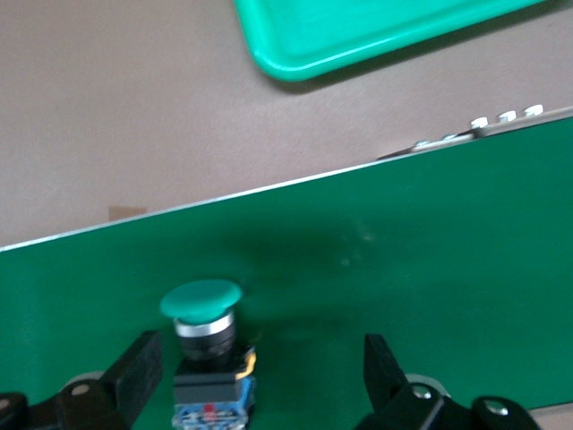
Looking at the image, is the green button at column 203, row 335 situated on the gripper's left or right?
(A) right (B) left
B
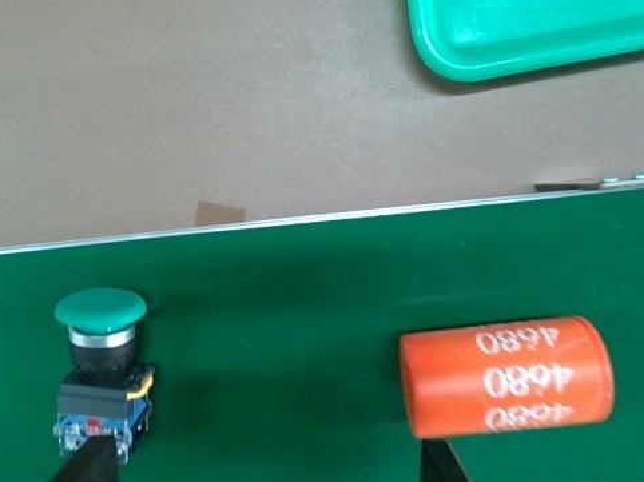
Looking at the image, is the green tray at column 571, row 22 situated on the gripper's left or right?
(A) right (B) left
A
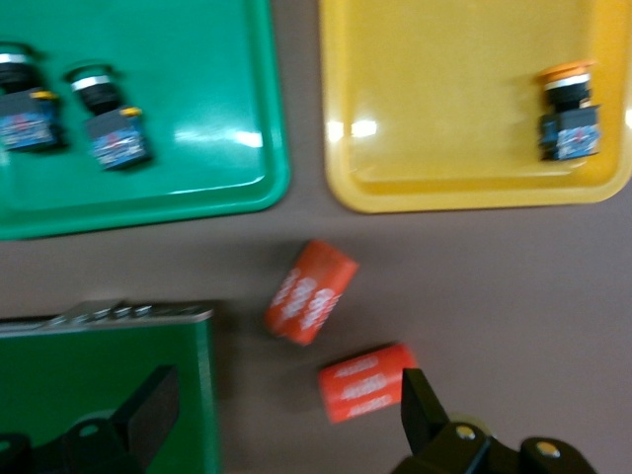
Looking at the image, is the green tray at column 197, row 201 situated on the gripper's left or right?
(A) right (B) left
B
